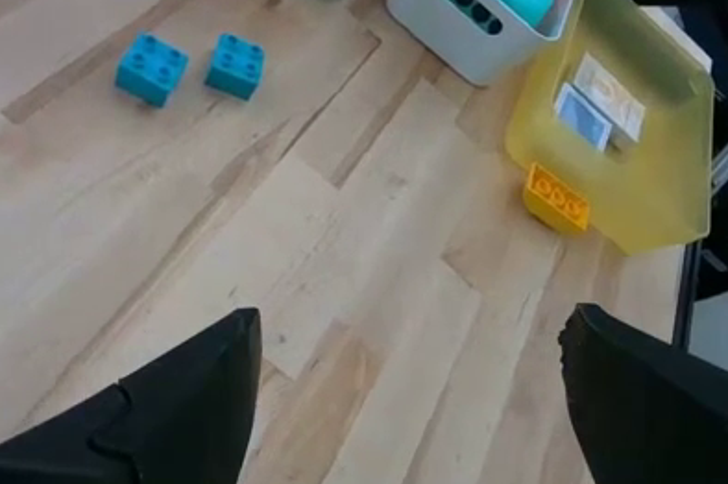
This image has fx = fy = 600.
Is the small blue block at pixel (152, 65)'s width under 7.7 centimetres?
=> yes
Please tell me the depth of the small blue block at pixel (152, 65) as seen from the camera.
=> about 0.359 metres
